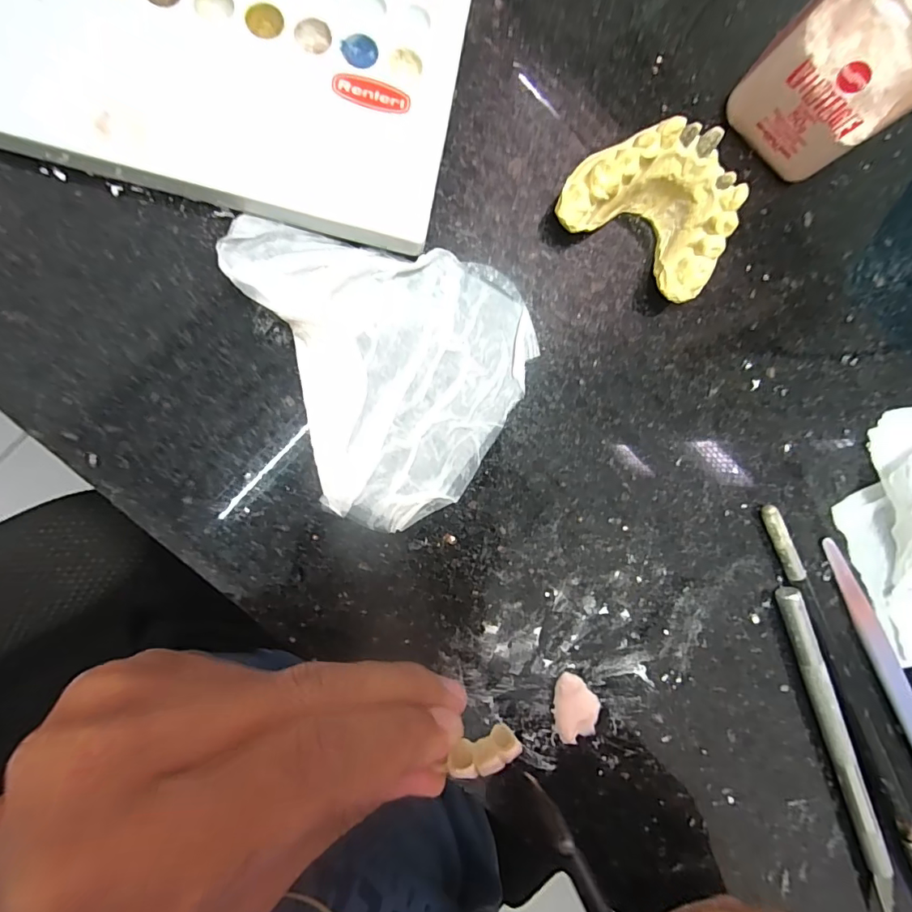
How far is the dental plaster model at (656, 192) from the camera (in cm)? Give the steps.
Edges: (569, 174), (712, 274)
Physical size ≈ 5.6 cm
Apparent size = √((712 - 569)² + (274 - 174)²) = 174 px
Focal length ≈ 460 px
Depth = focal length · physical size / apparent size = 460 · 5.6 / 174 = 14.8 cm
